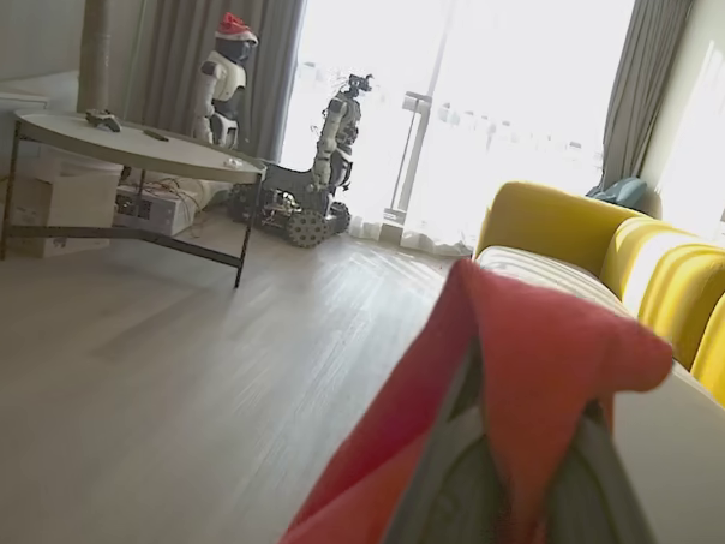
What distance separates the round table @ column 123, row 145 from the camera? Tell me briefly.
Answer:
Roughly 228 centimetres from the viewpoint.
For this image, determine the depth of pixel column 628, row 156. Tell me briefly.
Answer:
376 centimetres, roughly.
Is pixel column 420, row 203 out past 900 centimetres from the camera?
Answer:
nope
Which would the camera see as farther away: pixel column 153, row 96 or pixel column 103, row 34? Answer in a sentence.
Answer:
Pixel column 153, row 96 is more distant.
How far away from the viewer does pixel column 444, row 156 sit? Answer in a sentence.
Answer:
It's about 406 centimetres away.
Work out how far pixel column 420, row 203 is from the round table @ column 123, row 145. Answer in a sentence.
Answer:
My estimate is 220 centimetres.
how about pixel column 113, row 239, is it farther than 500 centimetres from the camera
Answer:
nope
